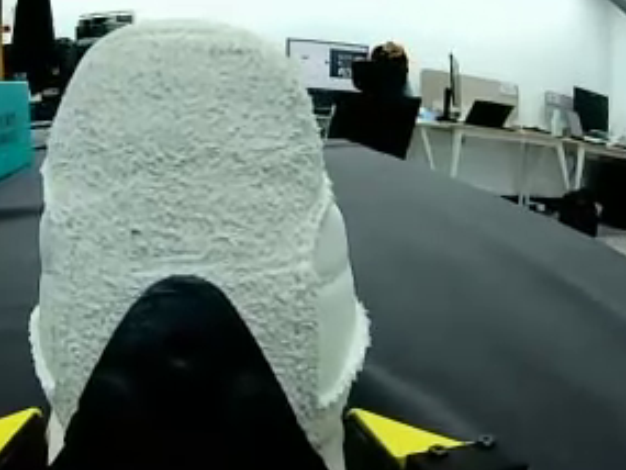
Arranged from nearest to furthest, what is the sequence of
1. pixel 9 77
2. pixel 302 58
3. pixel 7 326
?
pixel 7 326 < pixel 9 77 < pixel 302 58

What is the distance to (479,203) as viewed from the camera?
52.8cm

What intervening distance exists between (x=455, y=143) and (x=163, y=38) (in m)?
3.349

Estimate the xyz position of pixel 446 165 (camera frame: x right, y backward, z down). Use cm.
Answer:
(103.1, -339.9, -51.2)

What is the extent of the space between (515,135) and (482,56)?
814 millimetres

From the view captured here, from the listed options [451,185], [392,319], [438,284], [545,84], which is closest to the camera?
[392,319]

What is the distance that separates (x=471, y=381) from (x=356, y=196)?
13.62 inches

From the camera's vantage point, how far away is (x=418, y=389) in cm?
17.8

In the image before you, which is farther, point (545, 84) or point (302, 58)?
point (545, 84)

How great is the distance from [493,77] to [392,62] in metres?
1.995

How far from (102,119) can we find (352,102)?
2.136 metres

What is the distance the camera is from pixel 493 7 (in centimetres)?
342.0

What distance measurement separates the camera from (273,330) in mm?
91

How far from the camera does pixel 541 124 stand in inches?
151.12

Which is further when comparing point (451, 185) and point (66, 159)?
point (451, 185)

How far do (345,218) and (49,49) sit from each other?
228.2 cm

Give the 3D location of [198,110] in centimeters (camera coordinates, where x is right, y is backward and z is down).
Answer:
(-2.3, -9.1, -2.6)

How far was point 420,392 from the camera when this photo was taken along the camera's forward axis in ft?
0.576

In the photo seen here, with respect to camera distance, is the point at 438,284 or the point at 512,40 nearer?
the point at 438,284

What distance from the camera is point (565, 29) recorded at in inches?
144.17

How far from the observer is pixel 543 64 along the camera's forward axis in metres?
3.693

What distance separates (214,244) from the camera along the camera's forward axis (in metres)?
0.090

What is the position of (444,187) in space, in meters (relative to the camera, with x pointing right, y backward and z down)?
(0.178, -0.602, -0.062)
